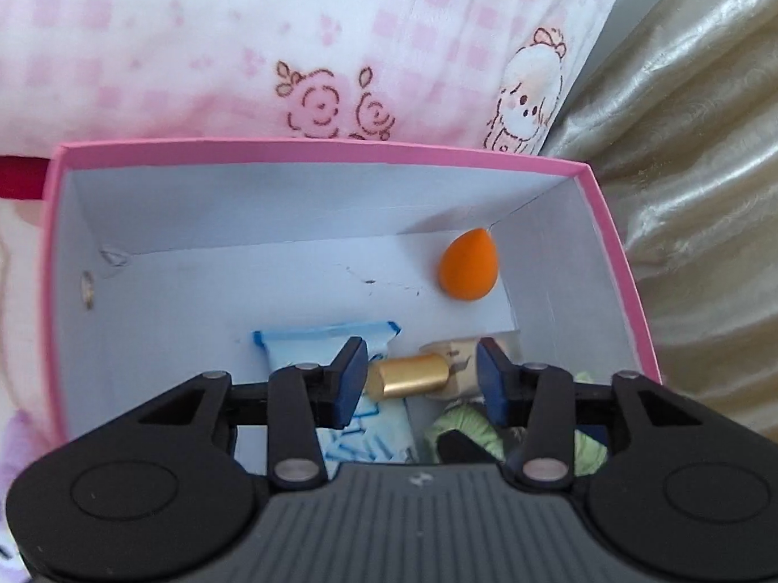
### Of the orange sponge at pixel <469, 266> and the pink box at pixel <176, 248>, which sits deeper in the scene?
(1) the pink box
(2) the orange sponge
2

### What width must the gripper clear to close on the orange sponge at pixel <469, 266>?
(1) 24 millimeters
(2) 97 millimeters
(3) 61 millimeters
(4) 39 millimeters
4

